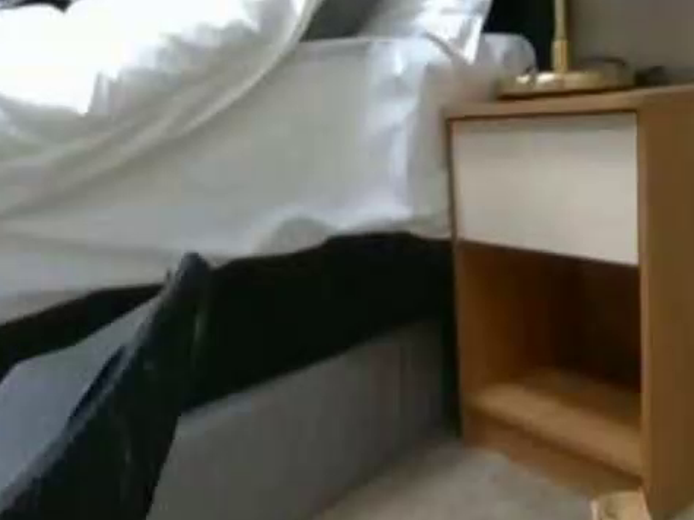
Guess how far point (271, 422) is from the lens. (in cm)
99.2 centimetres

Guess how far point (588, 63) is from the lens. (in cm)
118.9 centimetres

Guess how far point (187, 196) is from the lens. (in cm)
87.7 centimetres

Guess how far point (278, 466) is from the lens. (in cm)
100.3 centimetres

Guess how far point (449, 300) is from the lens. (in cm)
123.1 centimetres

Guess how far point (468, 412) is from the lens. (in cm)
120.3 centimetres

